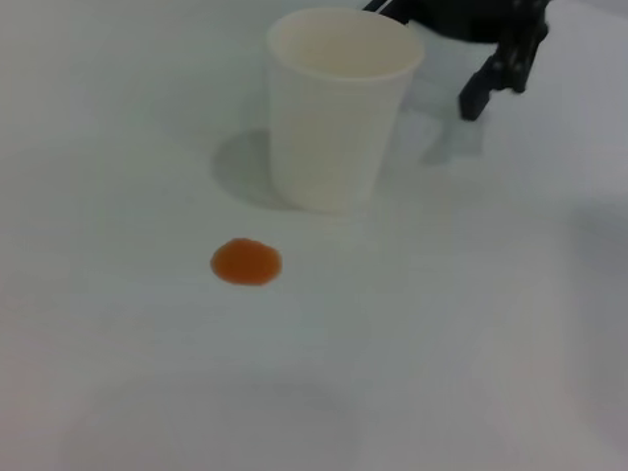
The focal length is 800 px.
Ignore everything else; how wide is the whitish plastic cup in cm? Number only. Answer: 5.9
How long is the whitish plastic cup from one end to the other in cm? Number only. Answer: 10.1
